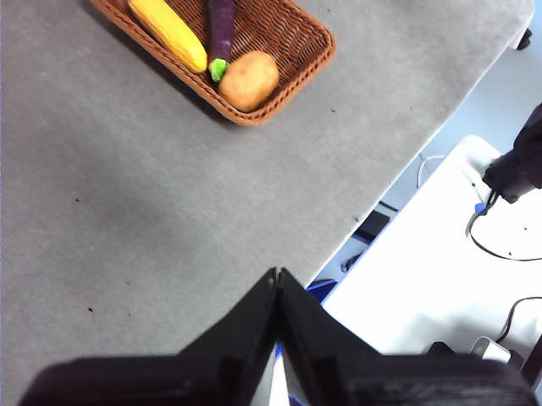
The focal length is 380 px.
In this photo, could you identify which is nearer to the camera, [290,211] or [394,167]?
[290,211]

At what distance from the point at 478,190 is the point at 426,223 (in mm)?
101

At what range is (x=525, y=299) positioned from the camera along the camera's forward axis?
0.509 metres

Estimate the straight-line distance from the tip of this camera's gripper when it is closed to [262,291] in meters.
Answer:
0.024

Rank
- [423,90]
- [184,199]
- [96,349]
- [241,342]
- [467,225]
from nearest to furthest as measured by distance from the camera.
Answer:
[241,342] → [96,349] → [184,199] → [467,225] → [423,90]

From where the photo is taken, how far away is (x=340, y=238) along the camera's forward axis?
480 mm

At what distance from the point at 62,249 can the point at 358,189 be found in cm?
35.7

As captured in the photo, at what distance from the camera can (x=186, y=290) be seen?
0.421 m

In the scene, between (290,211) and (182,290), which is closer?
(182,290)

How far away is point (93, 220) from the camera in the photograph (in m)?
0.426

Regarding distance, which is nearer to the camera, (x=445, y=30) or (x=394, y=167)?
(x=394, y=167)

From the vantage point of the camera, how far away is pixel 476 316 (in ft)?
1.600

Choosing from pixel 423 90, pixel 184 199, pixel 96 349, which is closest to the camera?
pixel 96 349

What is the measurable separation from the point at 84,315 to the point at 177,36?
33.4 cm

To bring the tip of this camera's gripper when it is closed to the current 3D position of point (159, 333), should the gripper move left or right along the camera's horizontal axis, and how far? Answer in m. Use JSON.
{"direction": "left", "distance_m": 0.122}

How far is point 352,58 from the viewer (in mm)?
587

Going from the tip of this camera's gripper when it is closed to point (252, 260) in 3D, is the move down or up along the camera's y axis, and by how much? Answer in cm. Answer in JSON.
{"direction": "down", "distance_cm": 4.0}

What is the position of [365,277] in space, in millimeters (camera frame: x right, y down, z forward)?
(109, 91, 475)

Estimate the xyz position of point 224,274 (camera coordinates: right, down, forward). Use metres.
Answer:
(-0.060, 0.081, 0.435)

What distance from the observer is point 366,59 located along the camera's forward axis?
1.943 feet

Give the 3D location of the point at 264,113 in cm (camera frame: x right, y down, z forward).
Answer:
(-1.5, -10.5, 44.9)

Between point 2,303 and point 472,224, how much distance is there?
561mm

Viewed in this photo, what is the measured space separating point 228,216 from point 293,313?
37.0cm

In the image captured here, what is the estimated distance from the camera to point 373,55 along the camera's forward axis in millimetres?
599

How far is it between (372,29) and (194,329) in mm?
521

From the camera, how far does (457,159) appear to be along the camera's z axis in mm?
561

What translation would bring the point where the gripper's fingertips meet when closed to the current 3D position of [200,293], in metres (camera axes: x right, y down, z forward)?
(-0.085, 0.073, 0.290)
